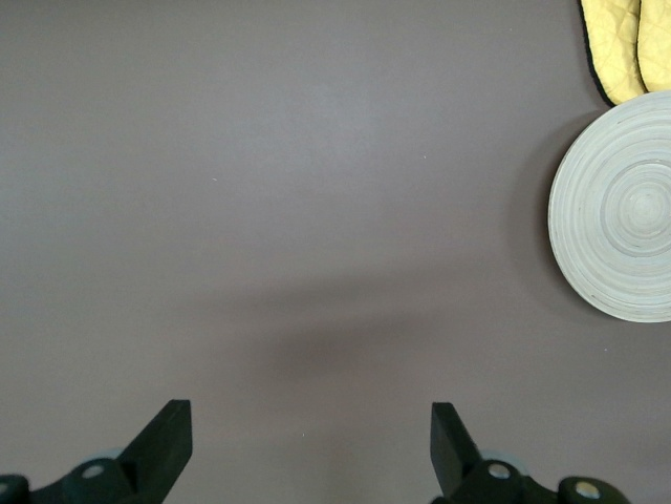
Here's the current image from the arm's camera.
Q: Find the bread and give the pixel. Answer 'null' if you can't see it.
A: null
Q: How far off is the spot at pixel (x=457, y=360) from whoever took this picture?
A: Around 582 millimetres.
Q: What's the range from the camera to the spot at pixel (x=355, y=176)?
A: Around 539 millimetres.
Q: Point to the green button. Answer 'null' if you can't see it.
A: null
